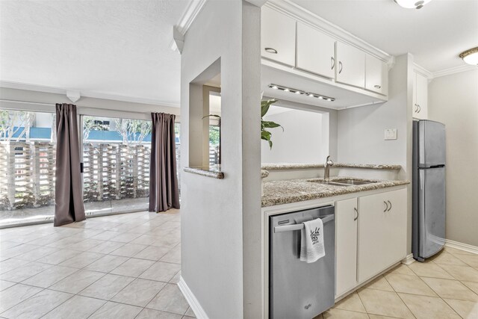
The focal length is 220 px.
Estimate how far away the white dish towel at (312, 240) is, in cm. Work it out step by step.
Endpoints: (312, 219), (312, 262)
Physical span: about 26.3 cm
Span in the image = 262 - 219 = 43 px
Distance from the camera = focal length * physical span / span in the image = 220 * 26.3 / 43 = 134.6 cm
